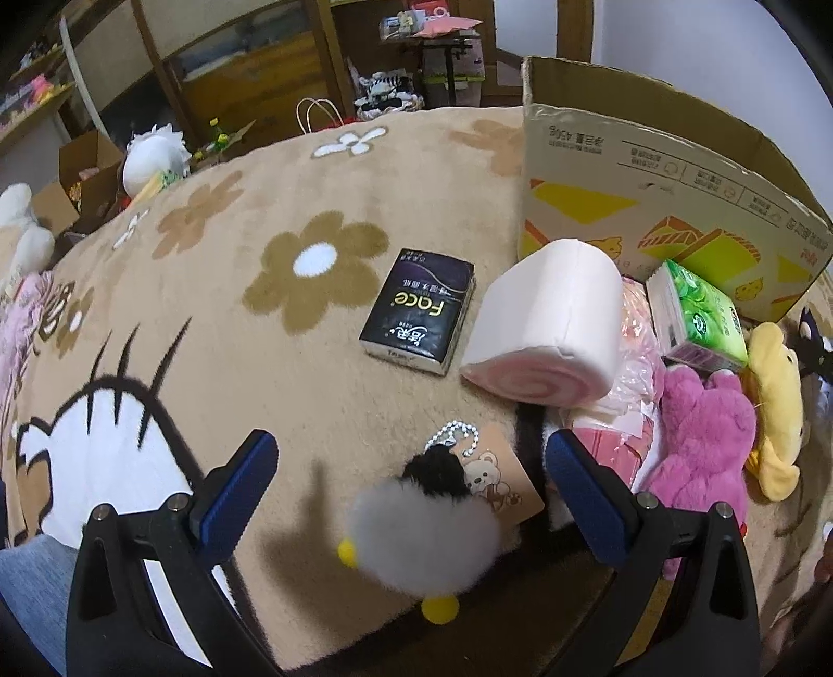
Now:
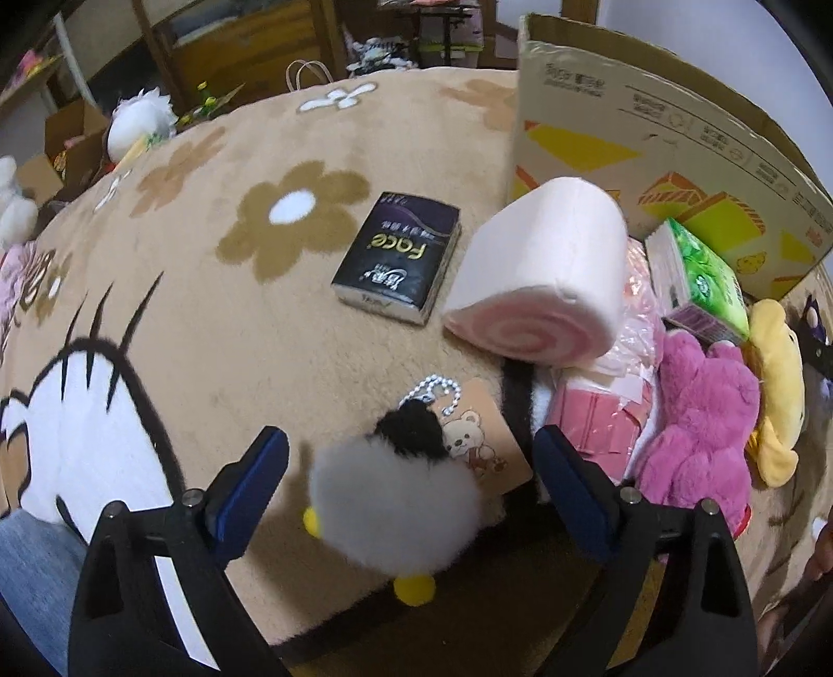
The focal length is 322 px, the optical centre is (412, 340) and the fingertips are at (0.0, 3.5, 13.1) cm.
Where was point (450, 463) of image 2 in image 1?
[471, 499]
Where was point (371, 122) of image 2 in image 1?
[385, 170]
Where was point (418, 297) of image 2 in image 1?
[439, 352]
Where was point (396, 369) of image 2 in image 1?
[420, 416]
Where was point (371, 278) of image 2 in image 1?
[396, 335]
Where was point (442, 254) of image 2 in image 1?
[459, 309]
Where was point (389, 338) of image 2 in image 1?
[413, 387]
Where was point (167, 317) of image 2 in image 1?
[198, 362]
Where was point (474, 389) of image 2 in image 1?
[491, 432]
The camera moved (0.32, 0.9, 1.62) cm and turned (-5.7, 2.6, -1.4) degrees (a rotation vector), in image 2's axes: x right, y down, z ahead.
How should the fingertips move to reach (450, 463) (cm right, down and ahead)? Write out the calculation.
In image 1: (471, 499)
Lens distortion: too large to triangulate
Depth by eye ≈ 10.1 cm
Right of the camera ≈ 1.3 cm
Down from the camera ≈ 4.1 cm
From the fingertips = (right, down, depth) - fingertips = (1.3, 4.1, 10.1) - (0.0, 3.5, 13.1) = (1.3, 0.6, -3.0) cm
Between the fingers? maybe
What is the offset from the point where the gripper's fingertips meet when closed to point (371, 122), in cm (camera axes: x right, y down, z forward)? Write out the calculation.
In image 1: (385, 170)
Lens distortion: too large to triangulate
Depth by eye ≈ 24.5 cm
Right of the camera ≈ -3.7 cm
Down from the camera ≈ -20.0 cm
From the fingertips = (right, down, depth) - fingertips = (-3.7, -20.0, 24.5) - (0.0, 3.5, 13.1) = (-3.7, -23.5, 11.4) cm
Between the fingers? no
